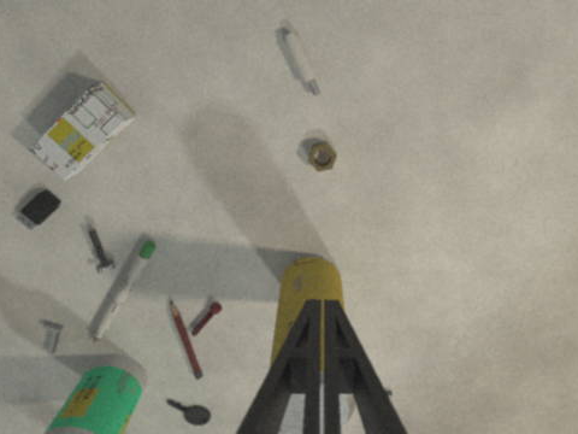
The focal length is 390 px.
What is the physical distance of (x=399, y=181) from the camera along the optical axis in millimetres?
303

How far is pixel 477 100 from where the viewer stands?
0.896ft

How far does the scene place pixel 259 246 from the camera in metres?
0.335

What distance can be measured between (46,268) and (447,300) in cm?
35.5

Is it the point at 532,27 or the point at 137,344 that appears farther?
the point at 137,344

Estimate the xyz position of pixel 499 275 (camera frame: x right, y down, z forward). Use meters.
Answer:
(0.188, 0.052, 0.333)

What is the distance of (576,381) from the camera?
0.382 m

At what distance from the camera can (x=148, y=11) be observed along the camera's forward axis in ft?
0.868

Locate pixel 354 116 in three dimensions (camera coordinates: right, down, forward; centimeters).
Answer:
(4.9, -7.4, 28.4)

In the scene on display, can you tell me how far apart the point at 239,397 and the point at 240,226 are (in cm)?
19.9

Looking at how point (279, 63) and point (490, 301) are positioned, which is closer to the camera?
point (279, 63)

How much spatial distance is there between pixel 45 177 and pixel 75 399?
188 mm

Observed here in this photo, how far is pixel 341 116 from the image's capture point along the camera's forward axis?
0.933 ft

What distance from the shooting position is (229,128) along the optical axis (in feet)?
0.963

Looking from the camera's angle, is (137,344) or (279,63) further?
(137,344)

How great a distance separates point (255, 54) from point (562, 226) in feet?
0.926

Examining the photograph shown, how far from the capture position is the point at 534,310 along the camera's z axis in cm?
34.7
